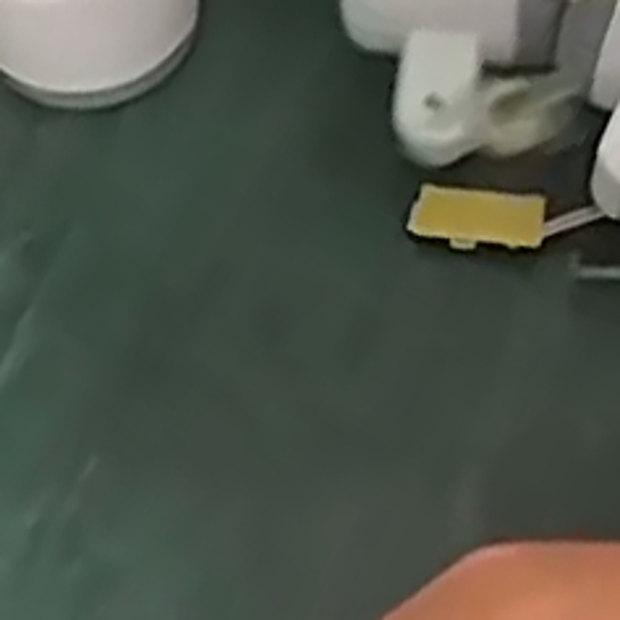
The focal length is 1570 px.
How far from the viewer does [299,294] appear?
14.89 inches

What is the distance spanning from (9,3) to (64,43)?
0.016 m

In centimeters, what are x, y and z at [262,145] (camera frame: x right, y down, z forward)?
(-1.2, -4.2, 39.4)

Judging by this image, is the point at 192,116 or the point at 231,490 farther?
the point at 192,116

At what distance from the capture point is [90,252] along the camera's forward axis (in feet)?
1.278

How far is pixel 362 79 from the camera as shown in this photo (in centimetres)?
39.0

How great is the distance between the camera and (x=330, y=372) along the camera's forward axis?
1.216ft

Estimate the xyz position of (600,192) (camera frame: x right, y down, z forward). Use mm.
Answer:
(66, -27, 356)

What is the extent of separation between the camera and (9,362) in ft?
1.226

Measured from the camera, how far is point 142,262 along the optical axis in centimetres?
38.7

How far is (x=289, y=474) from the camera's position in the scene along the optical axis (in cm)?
36.2

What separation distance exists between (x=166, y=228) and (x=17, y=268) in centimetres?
3.8

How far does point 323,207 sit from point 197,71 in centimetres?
5.8

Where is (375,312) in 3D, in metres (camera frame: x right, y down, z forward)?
(0.016, 0.000, 0.376)

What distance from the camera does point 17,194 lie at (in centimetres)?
39.8

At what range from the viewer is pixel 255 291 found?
0.379 meters

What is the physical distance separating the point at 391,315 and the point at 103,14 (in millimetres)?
99

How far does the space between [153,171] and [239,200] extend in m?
0.026

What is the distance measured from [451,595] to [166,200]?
0.150m
